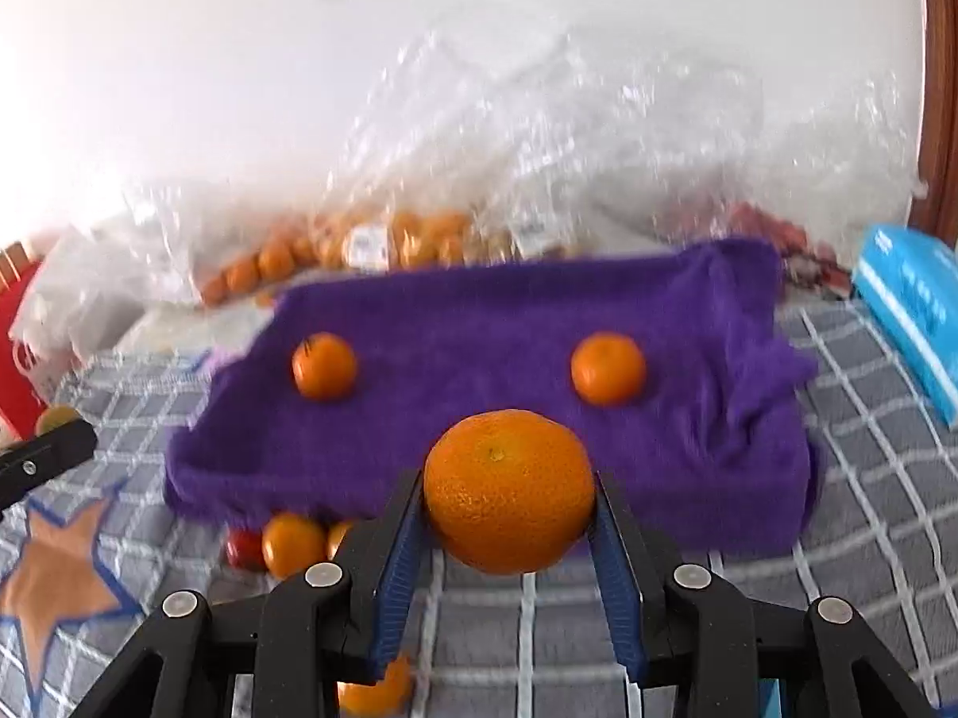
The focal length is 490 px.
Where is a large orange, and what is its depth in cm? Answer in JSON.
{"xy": [509, 490], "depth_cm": 10.0}
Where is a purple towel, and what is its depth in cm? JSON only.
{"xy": [712, 457], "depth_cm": 23.0}
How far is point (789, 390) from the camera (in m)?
0.215
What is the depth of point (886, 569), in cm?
15.4
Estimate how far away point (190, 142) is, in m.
0.475
